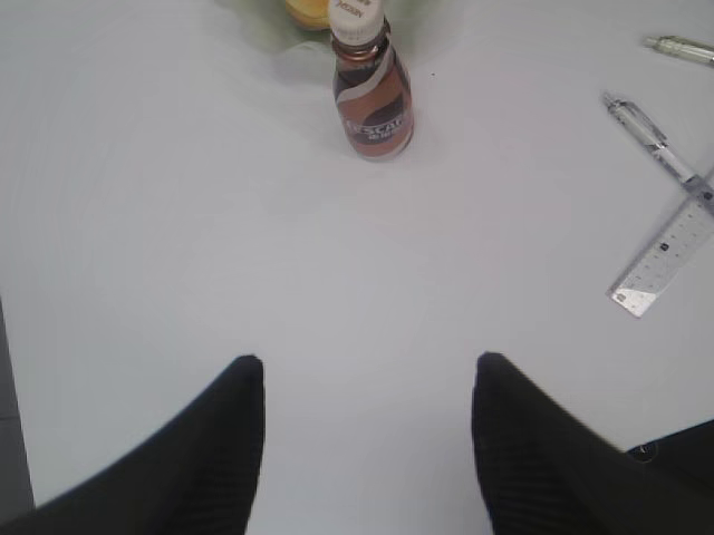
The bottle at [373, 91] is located 11 in from the end effector's fingertips.
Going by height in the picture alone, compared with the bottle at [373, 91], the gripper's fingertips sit lower.
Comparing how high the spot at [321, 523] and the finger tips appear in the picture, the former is lower.
